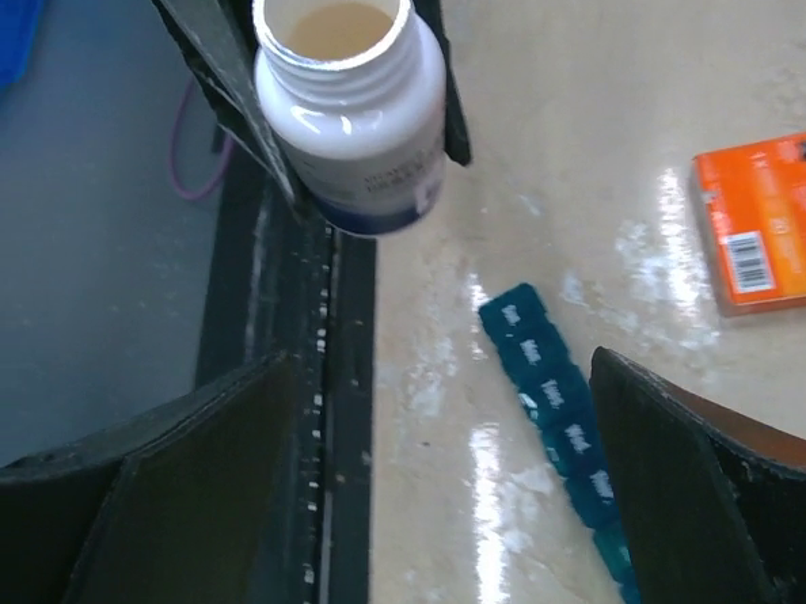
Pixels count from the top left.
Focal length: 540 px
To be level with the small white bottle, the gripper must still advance 3 cm.
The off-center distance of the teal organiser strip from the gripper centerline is 6 cm right.
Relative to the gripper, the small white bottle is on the left.
